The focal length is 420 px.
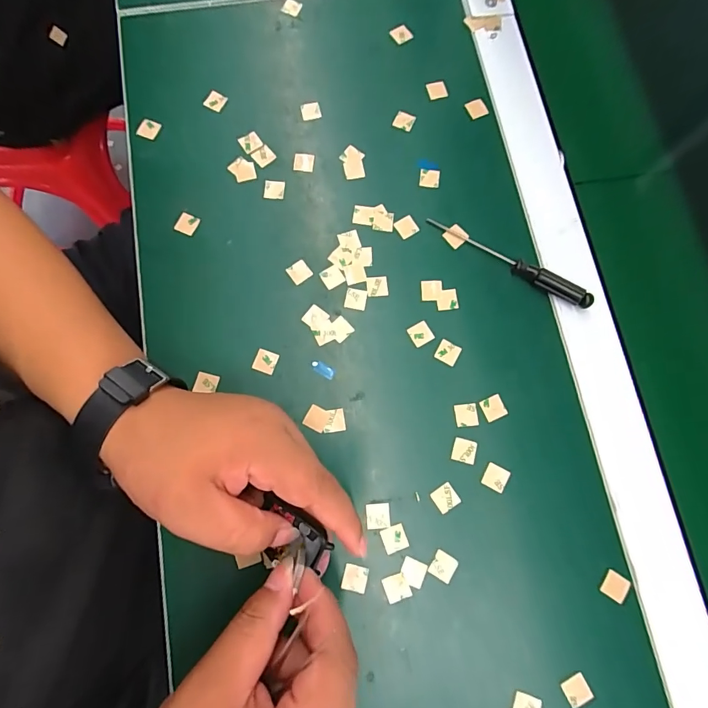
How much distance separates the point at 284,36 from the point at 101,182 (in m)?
0.635

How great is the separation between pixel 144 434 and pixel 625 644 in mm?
317

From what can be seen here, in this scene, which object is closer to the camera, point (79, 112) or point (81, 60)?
point (81, 60)

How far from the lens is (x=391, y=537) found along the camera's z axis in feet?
0.910

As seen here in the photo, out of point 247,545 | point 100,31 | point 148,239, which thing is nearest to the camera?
point 247,545

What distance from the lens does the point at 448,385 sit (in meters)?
0.300

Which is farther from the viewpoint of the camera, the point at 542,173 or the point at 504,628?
the point at 542,173

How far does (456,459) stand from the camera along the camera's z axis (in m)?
0.289

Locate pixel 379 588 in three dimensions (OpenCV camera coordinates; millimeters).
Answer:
(16, 150, 271)

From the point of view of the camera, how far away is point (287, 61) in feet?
1.163

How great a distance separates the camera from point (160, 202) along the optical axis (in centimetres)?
32.4

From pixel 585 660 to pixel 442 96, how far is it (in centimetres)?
42.3

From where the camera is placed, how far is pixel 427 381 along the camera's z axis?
0.988ft

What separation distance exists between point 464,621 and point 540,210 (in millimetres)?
447

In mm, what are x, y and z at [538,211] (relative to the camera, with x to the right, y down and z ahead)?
(223, -172, 511)

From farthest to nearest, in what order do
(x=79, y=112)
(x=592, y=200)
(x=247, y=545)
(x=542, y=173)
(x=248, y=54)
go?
(x=592, y=200), (x=79, y=112), (x=542, y=173), (x=248, y=54), (x=247, y=545)

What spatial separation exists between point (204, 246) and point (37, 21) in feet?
1.598

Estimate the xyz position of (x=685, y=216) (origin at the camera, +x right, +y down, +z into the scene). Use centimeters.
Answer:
(57.8, -24.0, 73.6)

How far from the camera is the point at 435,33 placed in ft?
1.222

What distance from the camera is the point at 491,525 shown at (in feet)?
0.921

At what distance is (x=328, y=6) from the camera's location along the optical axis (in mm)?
372

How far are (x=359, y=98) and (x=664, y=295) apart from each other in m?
0.744

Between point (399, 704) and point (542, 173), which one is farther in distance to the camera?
point (542, 173)
